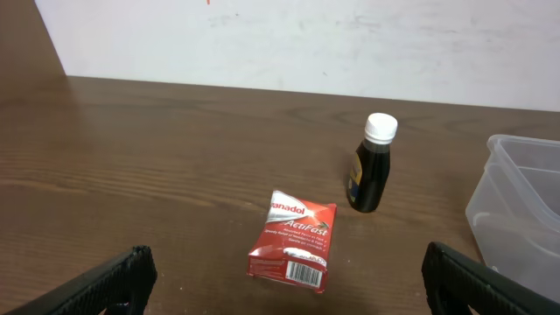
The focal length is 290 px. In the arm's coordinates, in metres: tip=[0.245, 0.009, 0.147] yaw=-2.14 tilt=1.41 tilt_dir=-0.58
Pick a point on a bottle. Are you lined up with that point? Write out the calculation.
Bottle: at (372, 157)
Where the gripper would land, going straight down: below the picture
Offset right in the picture ≈ 0.095 m
Offset up in the picture ≈ 0.176 m
Picture right, in the arm's axes = (cos(yaw), sin(yaw)) = (cos(-2.14), sin(-2.14)) = (-0.539, -0.842)
Picture up, in the arm's axes = (-sin(yaw), cos(yaw)) = (0.842, -0.539)
Move = offset right · picture right + offset up · picture up = 0.095 · (-0.539, -0.842) + 0.176 · (0.842, -0.539) = (0.097, -0.175) m
New position = tip + move = (0.245, 0.009) + (0.097, -0.175) = (0.342, -0.166) m
Length of the move = √(0.097² + (-0.175)²) = 0.200 m
Lined up (within 0.02 m)? 0.200 ≥ 0.02, so no
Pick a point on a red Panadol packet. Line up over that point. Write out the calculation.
Red Panadol packet: at (289, 255)
Where the gripper would land, going straight down: below the picture
Offset right in the picture ≈ 0.013 m
Offset up in the picture ≈ 0.090 m
Picture right, in the arm's axes = (cos(yaw), sin(yaw)) = (cos(-2.14), sin(-2.14)) = (-0.539, -0.842)
Picture up, in the arm's axes = (-sin(yaw), cos(yaw)) = (0.842, -0.539)
Move = offset right · picture right + offset up · picture up = 0.013 · (-0.539, -0.842) + 0.090 · (0.842, -0.539) = (0.069, -0.059) m
New position = tip + move = (0.245, 0.009) + (0.069, -0.059) = (0.314, -0.050) m
Length of the move = √(0.069² + (-0.059)²) = 0.091 m
Already lined up (within 0.02 m)? 0.091 ≥ 0.02, so no
